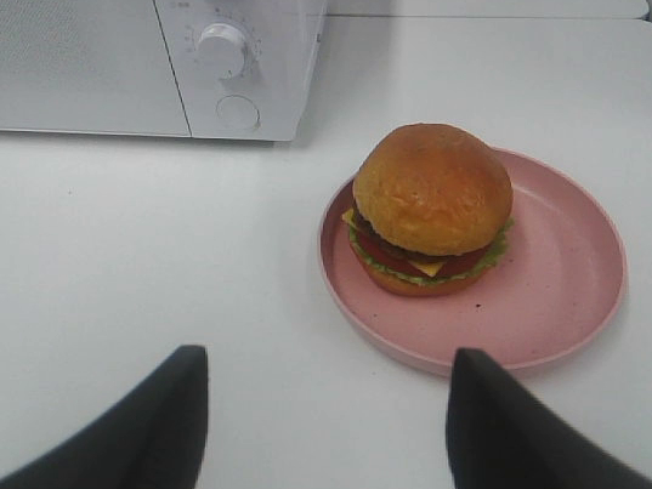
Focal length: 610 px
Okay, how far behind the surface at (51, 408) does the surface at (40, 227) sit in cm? Taking the surface at (51, 408) as the reference, the surface at (40, 227) is farther away by 10.1cm.
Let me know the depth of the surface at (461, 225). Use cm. The depth of the surface at (461, 225) is 35.8cm.
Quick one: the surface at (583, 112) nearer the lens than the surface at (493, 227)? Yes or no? No.
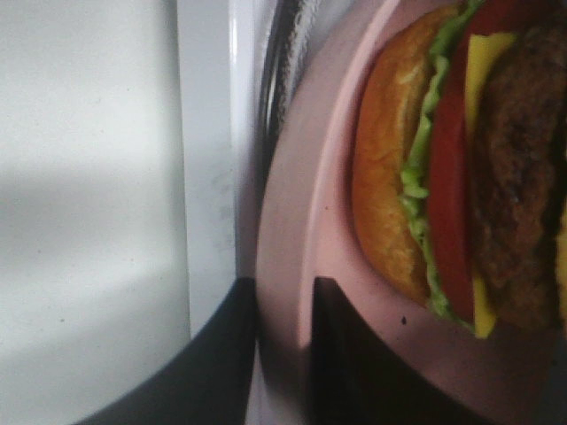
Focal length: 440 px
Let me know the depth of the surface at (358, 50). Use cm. The depth of the surface at (358, 50) is 9.4cm.
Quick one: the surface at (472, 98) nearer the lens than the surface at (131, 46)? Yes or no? Yes.
